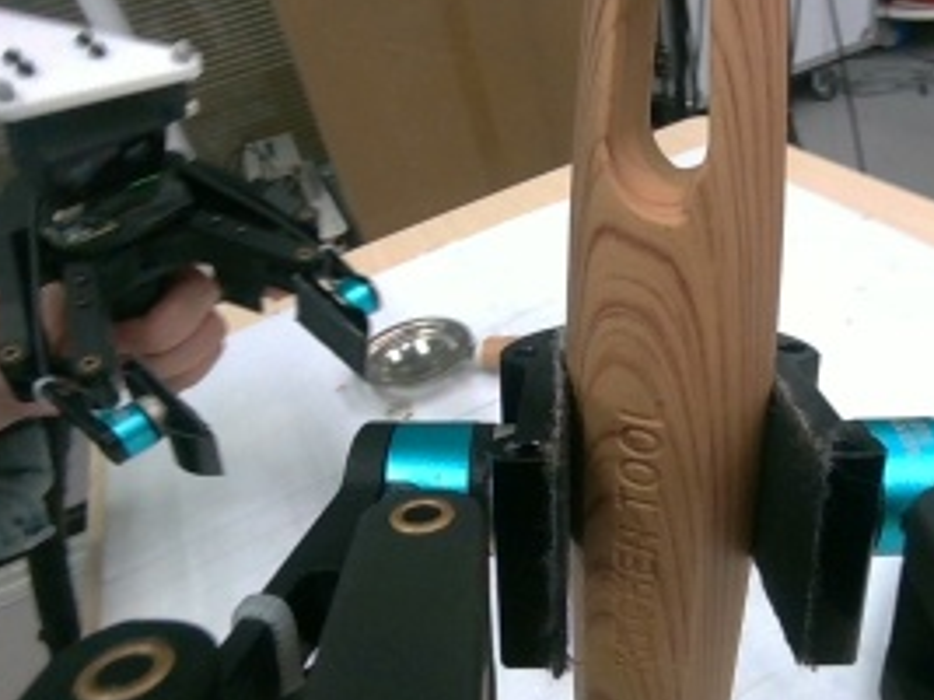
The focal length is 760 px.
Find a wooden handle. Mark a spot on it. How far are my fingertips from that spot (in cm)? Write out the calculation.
Where the fingertips would meet: at (634, 406), depth ≈ 11.2 cm
Wooden handle: at (673, 253), depth ≈ 8.0 cm
Forward = object depth - fingertip depth = 8.0 - 11.2 = -3.2 cm
Right of the fingertips ≈ 0.2 cm
Down from the fingertips ≈ -1.8 cm
Distance = √(forward² + right² + down²) = √((-3.2)² + 0.2² + (-1.8)²) = 3.7 cm
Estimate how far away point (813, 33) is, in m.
2.270
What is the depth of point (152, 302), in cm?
30.5
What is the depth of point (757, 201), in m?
0.079
